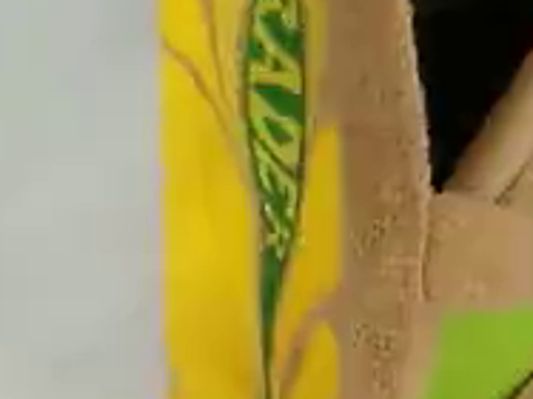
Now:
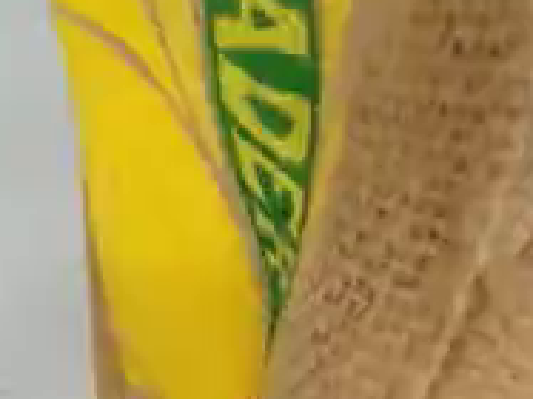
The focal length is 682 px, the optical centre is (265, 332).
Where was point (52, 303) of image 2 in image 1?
out of view
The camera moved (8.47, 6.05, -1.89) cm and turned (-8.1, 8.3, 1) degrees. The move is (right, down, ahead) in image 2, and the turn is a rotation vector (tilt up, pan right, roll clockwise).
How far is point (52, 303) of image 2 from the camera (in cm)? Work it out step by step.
Same point in image 1: out of view, so can't triangulate
Depth ≈ 46.4 cm
